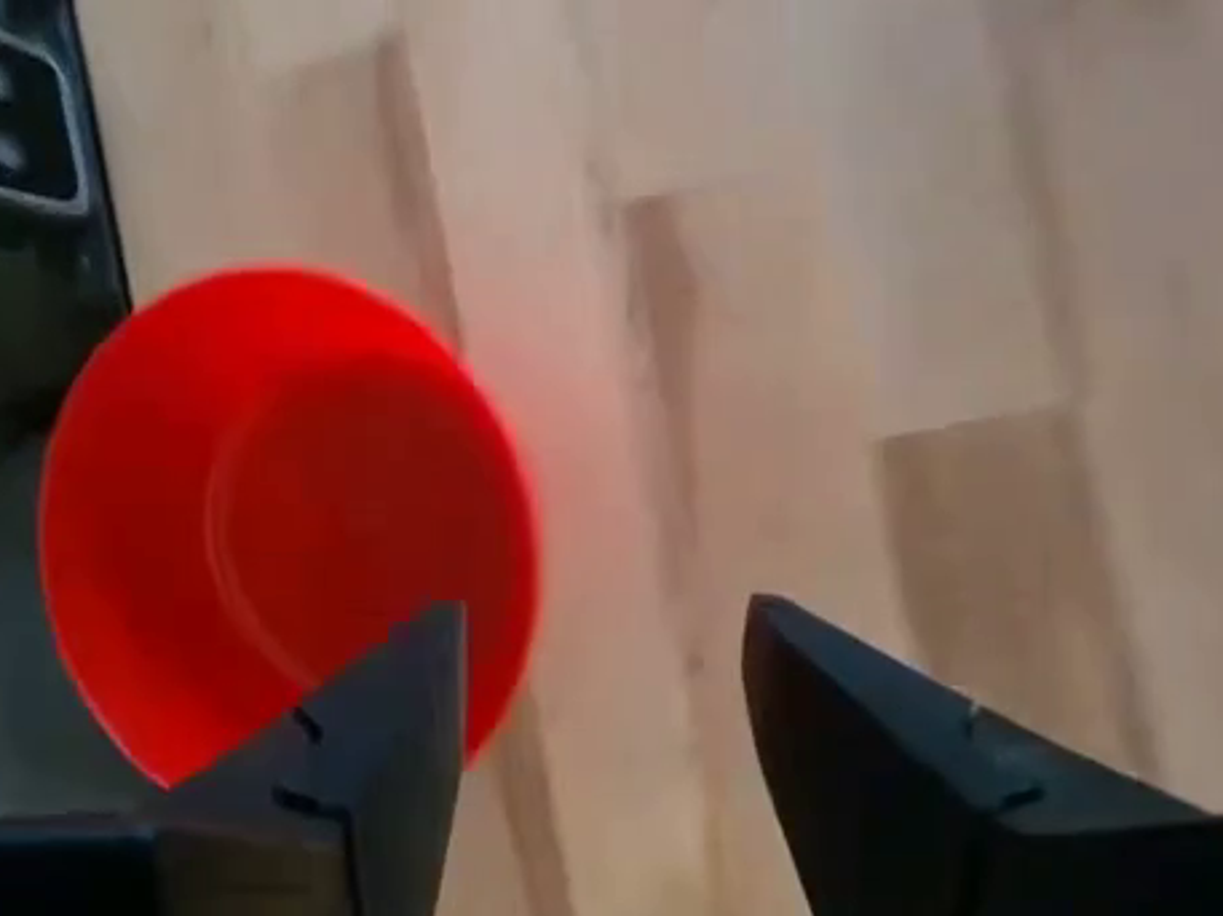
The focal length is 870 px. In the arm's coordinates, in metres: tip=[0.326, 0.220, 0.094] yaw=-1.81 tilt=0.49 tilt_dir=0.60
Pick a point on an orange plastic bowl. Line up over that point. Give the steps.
Orange plastic bowl: at (287, 494)
Going straight down, the gripper lands at: (734, 549)
Error right in the picture ≈ -0.113 m
Error up in the picture ≈ 0.012 m
Picture right, in the arm's axes = (cos(yaw), sin(yaw)) = (cos(-1.81), sin(-1.81)) = (-0.237, -0.972)
Picture up, in the arm's axes = (-sin(yaw), cos(yaw)) = (0.972, -0.237)
Move = error right · picture right + error up · picture up = -0.113 · (-0.237, -0.972) + 0.012 · (0.972, -0.237) = (0.038, 0.107) m
Goal = tip + move = (0.326, 0.220) + (0.038, 0.107) = (0.364, 0.327) m
Length of the move = √(0.038² + 0.107²) = 0.114 m
Lined up before moving (within 0.02 m)? 0.114 ≥ 0.02, so no
